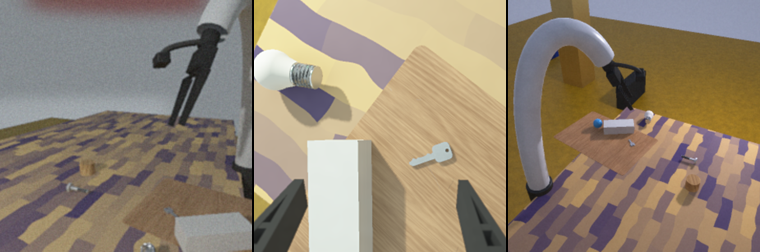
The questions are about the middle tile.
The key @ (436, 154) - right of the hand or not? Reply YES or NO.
YES

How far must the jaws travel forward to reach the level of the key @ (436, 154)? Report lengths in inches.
7.2 in

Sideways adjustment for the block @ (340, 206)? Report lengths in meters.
left: 0.055 m

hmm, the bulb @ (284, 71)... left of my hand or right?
left

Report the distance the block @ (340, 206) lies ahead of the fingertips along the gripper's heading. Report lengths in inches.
6.0 in

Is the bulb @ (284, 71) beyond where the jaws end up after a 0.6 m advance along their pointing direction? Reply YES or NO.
NO

